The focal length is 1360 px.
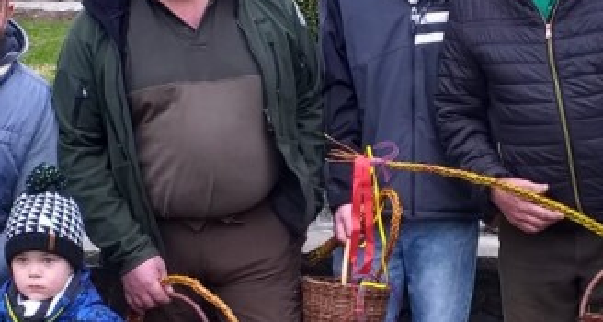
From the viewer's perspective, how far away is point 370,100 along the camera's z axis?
13.3 ft

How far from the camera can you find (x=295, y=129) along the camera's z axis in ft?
12.9

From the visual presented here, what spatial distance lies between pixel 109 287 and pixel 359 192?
3.27ft

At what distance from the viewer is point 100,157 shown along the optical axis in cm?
384

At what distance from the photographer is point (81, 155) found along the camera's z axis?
3.83 metres

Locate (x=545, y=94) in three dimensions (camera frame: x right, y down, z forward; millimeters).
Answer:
(662, -180, 3678)

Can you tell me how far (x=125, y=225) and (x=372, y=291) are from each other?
72 centimetres

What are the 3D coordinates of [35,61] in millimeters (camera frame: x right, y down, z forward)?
(-1869, -700, 9745)

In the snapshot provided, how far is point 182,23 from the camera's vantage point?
3873mm

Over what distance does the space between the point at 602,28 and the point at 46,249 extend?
1.57 m

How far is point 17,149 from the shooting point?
3770 millimetres

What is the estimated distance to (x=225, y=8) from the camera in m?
3.92

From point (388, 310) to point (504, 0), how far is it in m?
1.00

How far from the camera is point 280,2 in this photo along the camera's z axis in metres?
3.99

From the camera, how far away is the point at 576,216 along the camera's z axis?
367cm

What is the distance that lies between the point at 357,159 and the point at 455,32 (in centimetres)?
45

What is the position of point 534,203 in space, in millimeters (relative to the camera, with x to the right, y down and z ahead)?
(632, 115, 3680)
